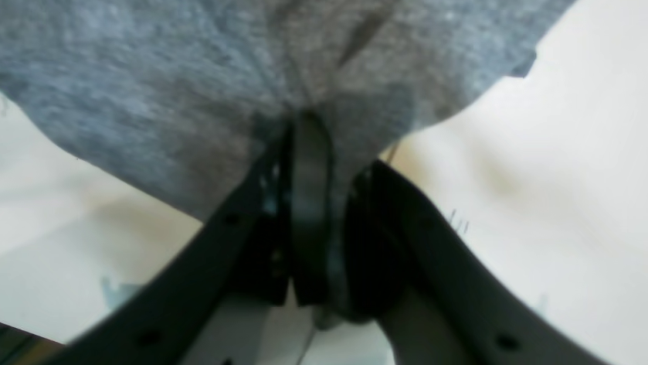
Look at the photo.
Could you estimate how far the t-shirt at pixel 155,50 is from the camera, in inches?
About 5 inches.
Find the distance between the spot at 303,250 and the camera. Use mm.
Close to 94 millimetres.
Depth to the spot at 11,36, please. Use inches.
It's 5 inches away.
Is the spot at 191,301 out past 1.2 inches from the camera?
yes
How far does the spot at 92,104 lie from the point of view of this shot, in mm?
128 millimetres.
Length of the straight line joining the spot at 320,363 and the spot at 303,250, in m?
Close to 0.11 metres.
